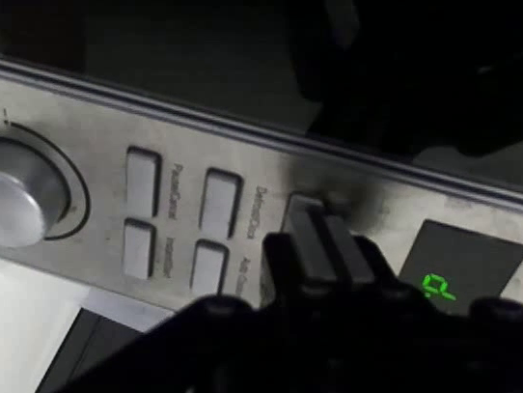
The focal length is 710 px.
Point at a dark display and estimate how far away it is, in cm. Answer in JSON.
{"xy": [460, 266], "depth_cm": 17.3}
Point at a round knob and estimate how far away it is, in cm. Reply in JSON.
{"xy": [10, 191], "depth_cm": 19.0}
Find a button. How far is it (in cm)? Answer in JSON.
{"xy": [220, 198], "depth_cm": 18.1}
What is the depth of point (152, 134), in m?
0.175
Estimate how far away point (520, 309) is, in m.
0.123
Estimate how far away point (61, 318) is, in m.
0.608
